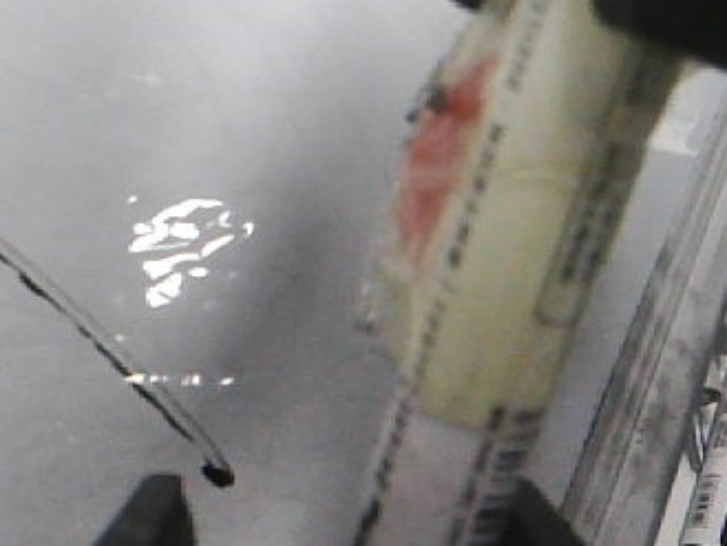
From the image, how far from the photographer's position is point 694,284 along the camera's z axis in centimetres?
26.6

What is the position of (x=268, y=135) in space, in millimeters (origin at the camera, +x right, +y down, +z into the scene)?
(-18, -26, 201)

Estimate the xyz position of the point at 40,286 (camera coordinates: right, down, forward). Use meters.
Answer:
(-0.049, 0.002, 0.163)

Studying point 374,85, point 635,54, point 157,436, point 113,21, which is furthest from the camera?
point 374,85

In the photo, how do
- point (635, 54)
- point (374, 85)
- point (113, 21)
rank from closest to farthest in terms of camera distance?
point (635, 54) → point (113, 21) → point (374, 85)

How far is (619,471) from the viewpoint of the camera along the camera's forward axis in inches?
8.86

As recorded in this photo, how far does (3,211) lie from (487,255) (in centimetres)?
9.8

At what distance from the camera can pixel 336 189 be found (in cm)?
20.6

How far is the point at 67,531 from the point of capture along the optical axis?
152 mm

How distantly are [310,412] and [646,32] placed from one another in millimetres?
112

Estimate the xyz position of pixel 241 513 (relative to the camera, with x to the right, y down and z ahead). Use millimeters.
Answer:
(-19, 37, 169)

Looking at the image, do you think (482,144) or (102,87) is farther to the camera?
(102,87)

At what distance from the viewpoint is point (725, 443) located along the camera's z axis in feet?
1.388

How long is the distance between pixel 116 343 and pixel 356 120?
0.244 ft

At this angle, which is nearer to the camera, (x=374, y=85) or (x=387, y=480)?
(x=387, y=480)

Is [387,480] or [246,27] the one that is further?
[246,27]

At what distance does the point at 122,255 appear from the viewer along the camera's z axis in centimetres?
17.3

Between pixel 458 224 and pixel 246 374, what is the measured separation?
3.64 inches

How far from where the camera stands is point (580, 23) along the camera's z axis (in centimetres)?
8.7

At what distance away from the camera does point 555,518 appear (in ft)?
0.349

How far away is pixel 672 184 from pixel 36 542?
0.192 metres

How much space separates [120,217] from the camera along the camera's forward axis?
17.6 cm

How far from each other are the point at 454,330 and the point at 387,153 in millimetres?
129
